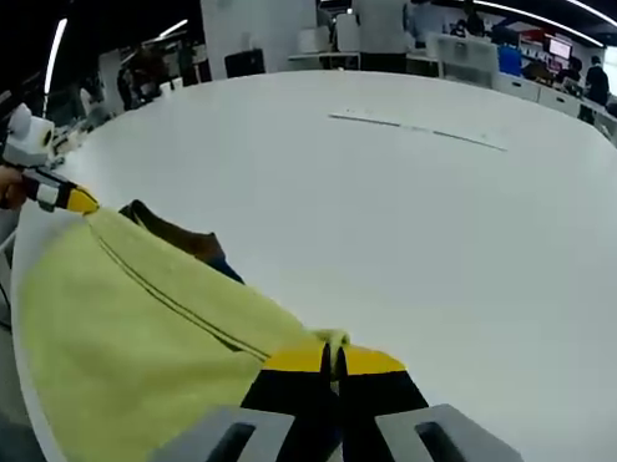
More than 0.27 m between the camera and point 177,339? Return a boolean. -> False
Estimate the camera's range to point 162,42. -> Approximately 3.33 m.
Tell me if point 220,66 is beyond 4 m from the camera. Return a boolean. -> False
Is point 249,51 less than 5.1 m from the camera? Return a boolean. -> True
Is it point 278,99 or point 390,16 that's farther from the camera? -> Point 390,16.
